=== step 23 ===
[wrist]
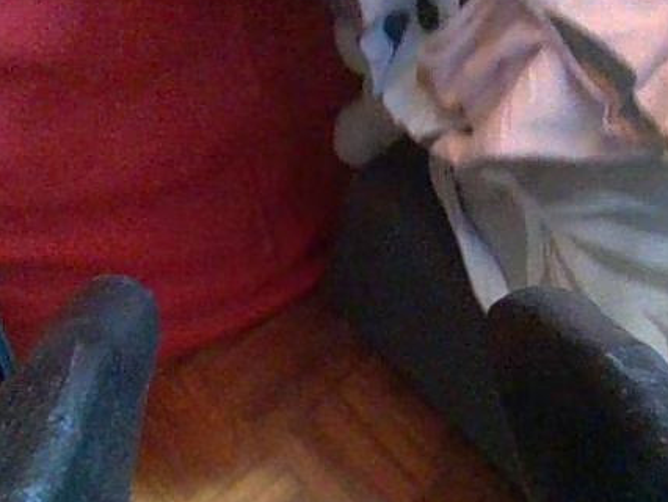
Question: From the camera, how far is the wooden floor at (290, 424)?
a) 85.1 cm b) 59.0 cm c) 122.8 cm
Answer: b)

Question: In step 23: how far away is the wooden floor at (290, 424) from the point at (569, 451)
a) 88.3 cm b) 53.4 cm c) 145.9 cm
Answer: b)

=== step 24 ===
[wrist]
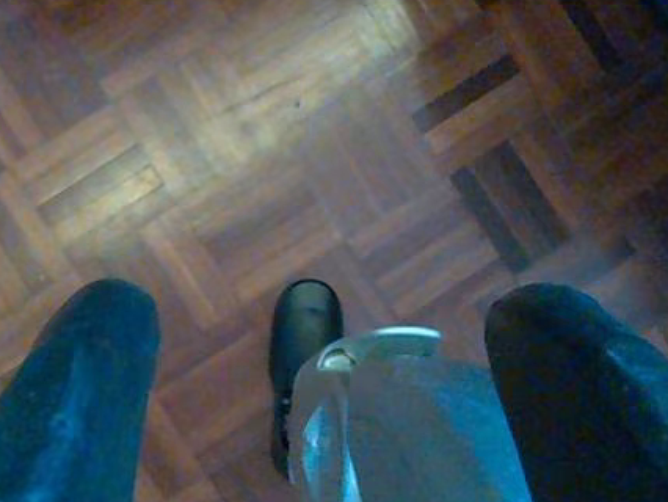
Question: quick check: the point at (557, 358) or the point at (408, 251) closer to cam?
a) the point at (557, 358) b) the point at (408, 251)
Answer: a)

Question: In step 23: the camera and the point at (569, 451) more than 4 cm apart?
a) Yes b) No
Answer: a)

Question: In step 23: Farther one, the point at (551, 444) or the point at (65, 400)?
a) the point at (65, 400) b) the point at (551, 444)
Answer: b)

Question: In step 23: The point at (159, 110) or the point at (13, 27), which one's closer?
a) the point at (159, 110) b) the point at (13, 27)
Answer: b)

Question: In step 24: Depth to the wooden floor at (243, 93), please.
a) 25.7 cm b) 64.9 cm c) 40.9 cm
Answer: b)

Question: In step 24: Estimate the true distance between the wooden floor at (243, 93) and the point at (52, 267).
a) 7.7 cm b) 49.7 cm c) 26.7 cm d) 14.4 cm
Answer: c)

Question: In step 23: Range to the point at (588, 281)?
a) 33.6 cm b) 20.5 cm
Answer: a)

